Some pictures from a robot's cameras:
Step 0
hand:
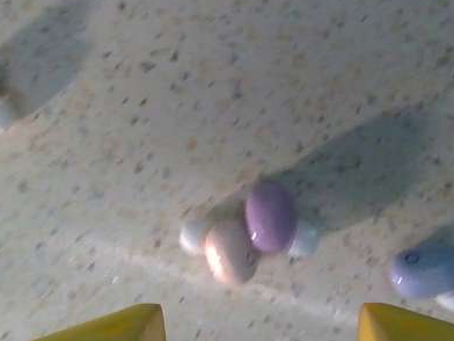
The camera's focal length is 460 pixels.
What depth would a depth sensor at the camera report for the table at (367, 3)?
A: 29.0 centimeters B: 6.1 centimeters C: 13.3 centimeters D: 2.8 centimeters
C
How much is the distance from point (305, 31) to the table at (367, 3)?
2.0 centimeters
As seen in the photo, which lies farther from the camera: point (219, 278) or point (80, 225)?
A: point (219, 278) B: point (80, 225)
B
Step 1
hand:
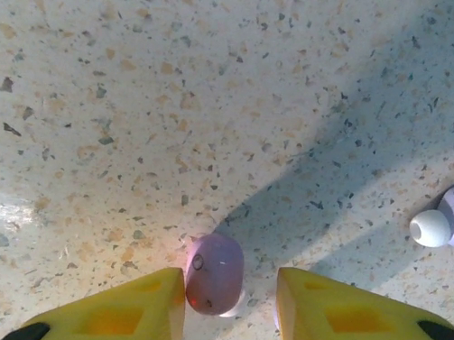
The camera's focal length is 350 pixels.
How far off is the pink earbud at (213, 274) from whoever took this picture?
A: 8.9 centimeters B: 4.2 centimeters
A
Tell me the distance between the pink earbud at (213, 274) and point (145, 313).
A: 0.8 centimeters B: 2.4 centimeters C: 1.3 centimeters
B
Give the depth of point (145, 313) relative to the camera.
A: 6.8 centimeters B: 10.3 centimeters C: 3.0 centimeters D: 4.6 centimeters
A
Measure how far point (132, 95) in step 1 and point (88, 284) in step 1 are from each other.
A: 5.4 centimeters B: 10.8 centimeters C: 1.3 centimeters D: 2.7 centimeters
A
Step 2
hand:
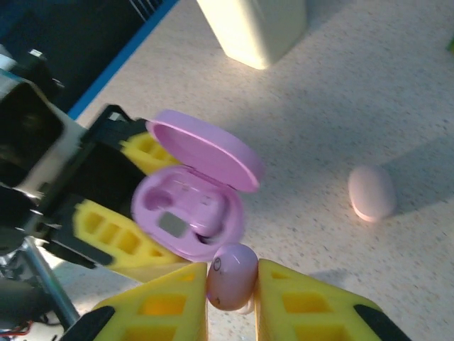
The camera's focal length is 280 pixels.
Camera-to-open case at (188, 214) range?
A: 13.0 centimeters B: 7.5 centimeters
A
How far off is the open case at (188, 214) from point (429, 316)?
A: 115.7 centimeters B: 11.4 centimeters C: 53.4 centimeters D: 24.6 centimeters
D
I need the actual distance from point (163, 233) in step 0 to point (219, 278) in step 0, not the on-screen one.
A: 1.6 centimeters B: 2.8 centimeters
B
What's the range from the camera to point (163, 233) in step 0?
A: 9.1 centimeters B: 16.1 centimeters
B
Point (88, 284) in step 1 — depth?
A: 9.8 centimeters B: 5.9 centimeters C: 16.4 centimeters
A
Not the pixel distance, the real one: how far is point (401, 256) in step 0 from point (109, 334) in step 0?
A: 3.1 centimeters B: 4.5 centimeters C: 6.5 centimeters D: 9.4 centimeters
D
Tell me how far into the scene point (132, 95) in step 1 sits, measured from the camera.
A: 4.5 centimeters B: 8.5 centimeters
B
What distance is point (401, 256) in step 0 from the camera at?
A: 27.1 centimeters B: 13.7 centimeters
B
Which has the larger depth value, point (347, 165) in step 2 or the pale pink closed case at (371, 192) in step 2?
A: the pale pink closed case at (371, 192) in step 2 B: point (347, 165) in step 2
B
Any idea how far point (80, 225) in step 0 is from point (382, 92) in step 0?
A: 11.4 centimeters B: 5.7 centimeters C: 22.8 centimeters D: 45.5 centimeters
A
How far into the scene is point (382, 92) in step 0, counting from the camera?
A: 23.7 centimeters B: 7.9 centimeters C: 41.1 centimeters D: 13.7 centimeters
D
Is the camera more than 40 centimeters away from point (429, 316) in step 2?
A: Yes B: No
B
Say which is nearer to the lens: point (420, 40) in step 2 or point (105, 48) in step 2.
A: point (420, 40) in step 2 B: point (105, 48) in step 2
A
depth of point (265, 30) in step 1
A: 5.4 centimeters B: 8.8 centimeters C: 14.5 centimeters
B
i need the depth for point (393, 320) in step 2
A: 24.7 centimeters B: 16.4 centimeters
A
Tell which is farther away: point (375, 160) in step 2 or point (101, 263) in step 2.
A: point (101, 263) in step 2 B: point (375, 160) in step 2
B
